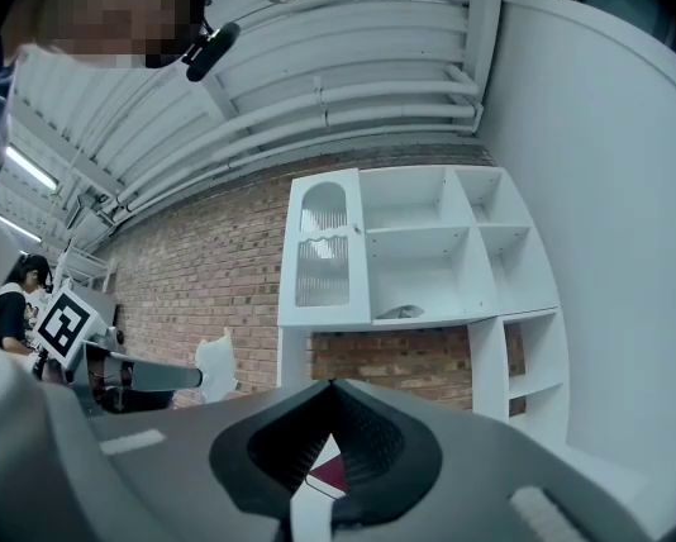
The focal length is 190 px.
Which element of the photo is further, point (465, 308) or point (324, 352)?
point (324, 352)

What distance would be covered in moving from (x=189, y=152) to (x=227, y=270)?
102.1 centimetres

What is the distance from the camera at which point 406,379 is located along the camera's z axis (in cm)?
72.3

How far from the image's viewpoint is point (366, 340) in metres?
0.818

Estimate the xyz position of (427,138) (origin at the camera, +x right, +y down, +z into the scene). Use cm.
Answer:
(66.9, -100.3, 123.7)

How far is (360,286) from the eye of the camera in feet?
1.919

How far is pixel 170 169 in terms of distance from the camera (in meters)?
1.314

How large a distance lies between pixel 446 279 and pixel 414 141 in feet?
3.647

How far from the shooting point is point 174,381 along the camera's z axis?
0.136m

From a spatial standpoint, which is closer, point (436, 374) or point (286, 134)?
point (436, 374)

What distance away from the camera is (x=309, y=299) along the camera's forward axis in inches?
23.87

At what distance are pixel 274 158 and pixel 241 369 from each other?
1519 millimetres

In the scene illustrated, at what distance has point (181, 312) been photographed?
1.079 m

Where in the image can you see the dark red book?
(327, 475)

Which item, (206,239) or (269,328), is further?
(206,239)

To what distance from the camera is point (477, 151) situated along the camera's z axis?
113.6cm

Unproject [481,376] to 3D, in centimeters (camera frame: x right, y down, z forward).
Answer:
(52.1, 37.0, 54.0)

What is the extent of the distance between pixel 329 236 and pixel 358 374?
23.32 inches
